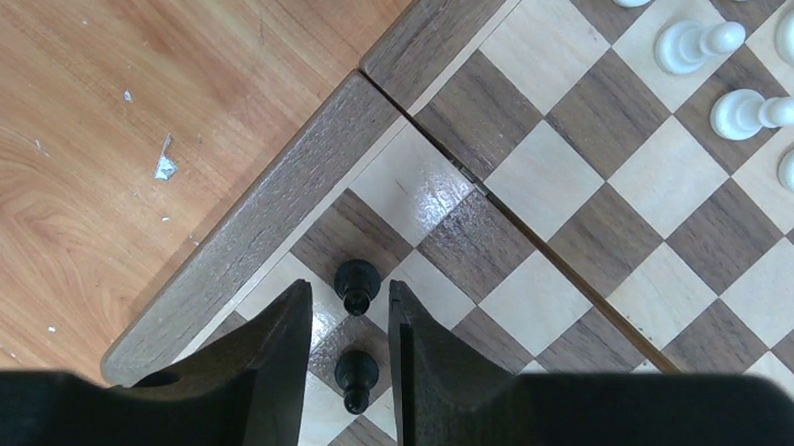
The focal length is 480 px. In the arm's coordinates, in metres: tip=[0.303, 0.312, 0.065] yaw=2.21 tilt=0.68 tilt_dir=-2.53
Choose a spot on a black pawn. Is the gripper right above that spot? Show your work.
Black pawn: pixel (358, 369)
Spot straight below the gripper: (349, 283)
Offset right in the image ~ 0.003 m
Offset up in the image ~ -0.032 m
Image right, in the arm's axes = (cos(yaw), sin(yaw)) = (cos(2.21), sin(2.21)) = (-0.597, 0.803)
Image up, in the arm's axes = (-sin(yaw), cos(yaw)) = (-0.803, -0.597)
Move = offset right * image right + offset up * image up = 0.003 * (-0.597, 0.803) + (-0.032) * (-0.803, -0.597) = (0.024, 0.022) m
Target = tip + move = (0.303, 0.312) + (0.024, 0.022) = (0.327, 0.334) m
Length of the move = sqrt(0.024**2 + 0.022**2) = 0.033 m
Lined up (within 0.02 m)? 0.033 >= 0.02, so no
